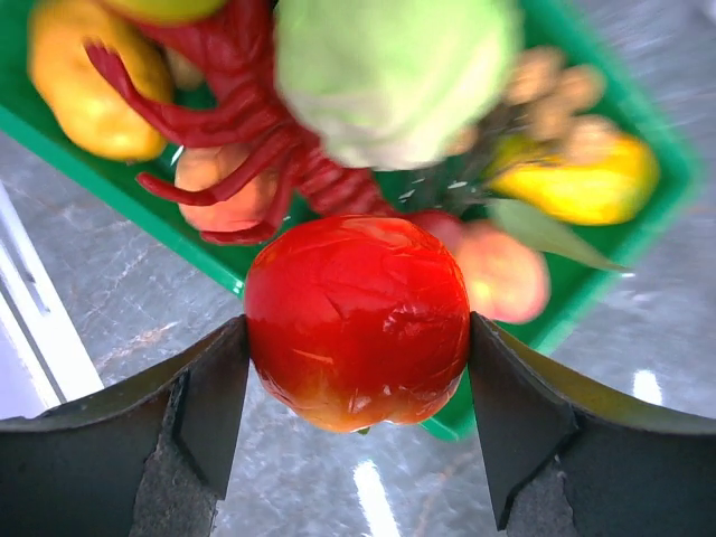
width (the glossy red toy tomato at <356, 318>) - 6.6 centimetres
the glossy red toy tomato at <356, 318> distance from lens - 11.8 centimetres
